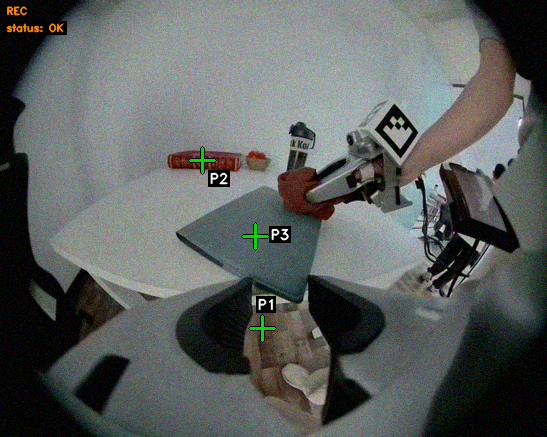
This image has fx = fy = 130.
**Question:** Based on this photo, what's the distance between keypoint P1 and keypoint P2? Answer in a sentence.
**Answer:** As the crow flies, keypoint P1 to keypoint P2 is 92.3 cm.

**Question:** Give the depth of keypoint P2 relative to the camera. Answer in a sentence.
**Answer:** As far as I can tell, keypoint P2 is 41.2 cm from the camera.

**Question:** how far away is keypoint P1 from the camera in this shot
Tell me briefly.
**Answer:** The camera depth at keypoint P1 is 62.8 cm.

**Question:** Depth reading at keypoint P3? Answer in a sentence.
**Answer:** In camera coordinates, keypoint P3 has a depth of 15.3 cm.

